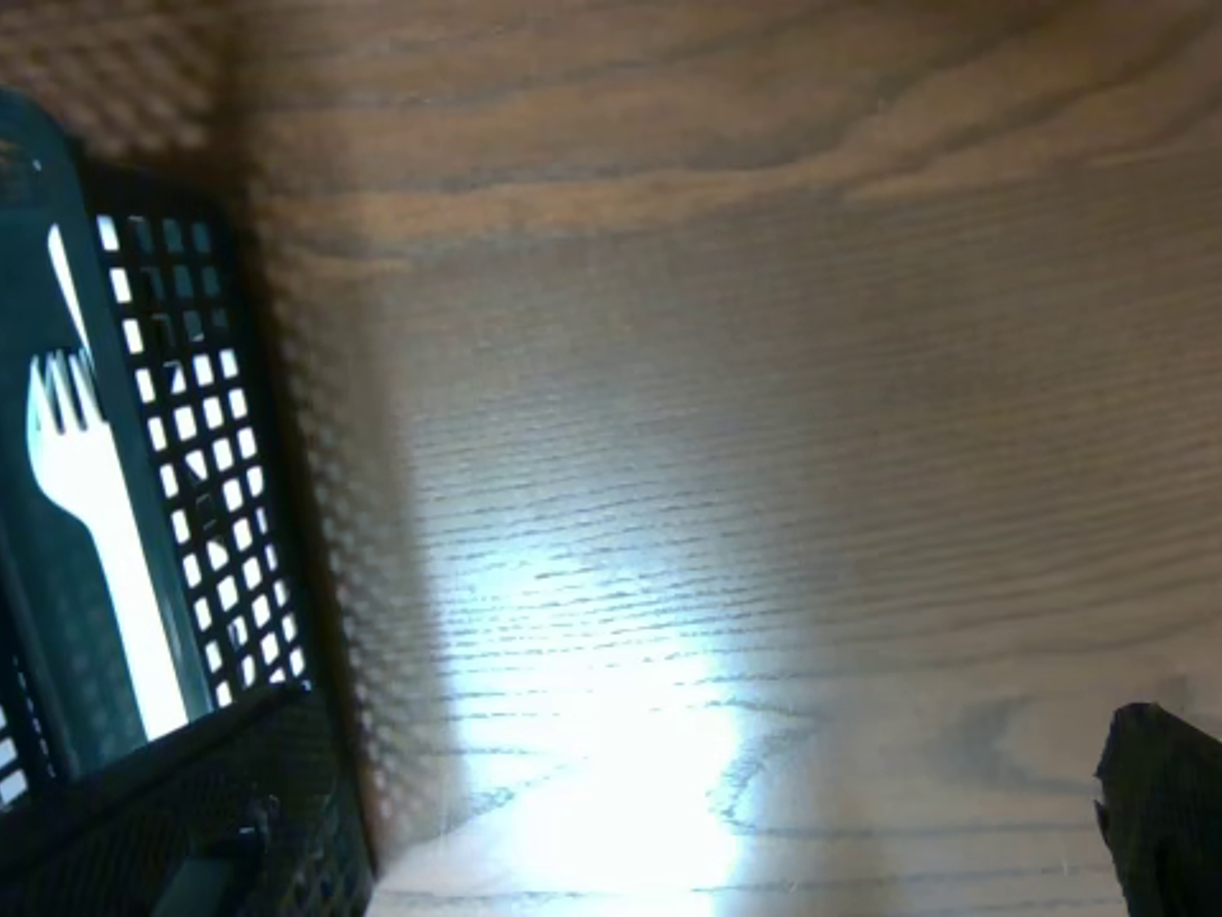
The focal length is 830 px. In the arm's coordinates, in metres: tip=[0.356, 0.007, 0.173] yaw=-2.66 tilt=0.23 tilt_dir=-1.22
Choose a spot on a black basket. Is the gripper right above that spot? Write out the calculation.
Black basket: pixel (21, 722)
Spot straight below the gripper: (694, 451)
Error right in the picture: about -0.228 m
Error up in the picture: about -0.092 m
Picture right, in the arm's axes = (cos(yaw), sin(yaw)) = (cos(-2.66), sin(-2.66)) = (-0.886, -0.463)
Picture up, in the arm's axes = (-sin(yaw), cos(yaw)) = (0.463, -0.886)
Move = error right * picture right + error up * picture up = -0.228 * (-0.886, -0.463) + (-0.092) * (0.463, -0.886) = (0.159, 0.187) m
Target = tip + move = (0.356, 0.007) + (0.159, 0.187) = (0.515, 0.194) m
Length of the move = sqrt(0.159^2 + 0.187^2) = 0.245 m
Lined up (within 0.02 m)? 0.245 >= 0.02, so no
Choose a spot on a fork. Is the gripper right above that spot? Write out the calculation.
Fork: pixel (67, 441)
Spot straight below the gripper: (694, 451)
Error right in the picture: about -0.200 m
Error up in the picture: about 0.005 m
Picture right, in the arm's axes = (cos(yaw), sin(yaw)) = (cos(-2.66), sin(-2.66)) = (-0.886, -0.463)
Picture up, in the arm's axes = (-sin(yaw), cos(yaw)) = (0.463, -0.886)
Move = error right * picture right + error up * picture up = -0.200 * (-0.886, -0.463) + 0.005 * (0.463, -0.886) = (0.180, 0.088) m
Target = tip + move = (0.356, 0.007) + (0.180, 0.088) = (0.536, 0.095) m
Length of the move = sqrt(0.180^2 + 0.088^2) = 0.200 m
Lined up (within 0.02 m)? 0.200 >= 0.02, so no
